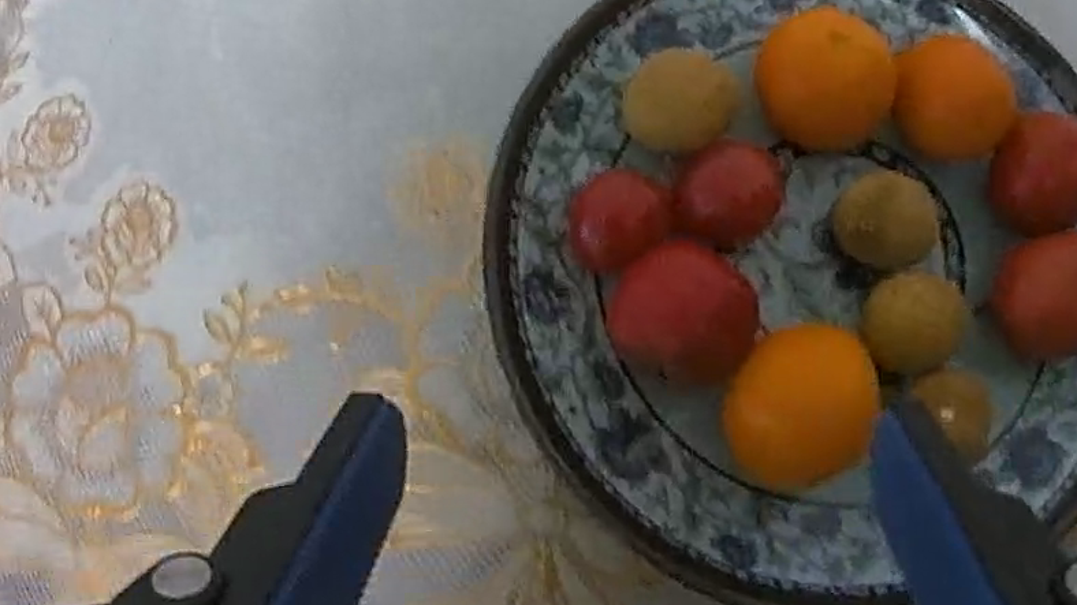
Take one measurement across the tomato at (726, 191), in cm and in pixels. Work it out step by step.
Actual size ≈ 2.4 cm
Opposite edges: (682, 169), (774, 215)
Size in pixels = √((774 - 682)² + (215 - 169)²) = 103 px
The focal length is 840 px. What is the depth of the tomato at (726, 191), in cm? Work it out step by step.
Depth = focal length × actual size / size in pixels = 840 × 2.4 / 103 = 19.6 cm
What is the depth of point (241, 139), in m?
0.210
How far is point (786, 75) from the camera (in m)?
0.194
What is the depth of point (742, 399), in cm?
16.8
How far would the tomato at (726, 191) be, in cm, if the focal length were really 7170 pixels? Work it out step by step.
Depth = focal length × actual size / size in pixels = 7170 × 2.4 / 103 = 167.1 cm
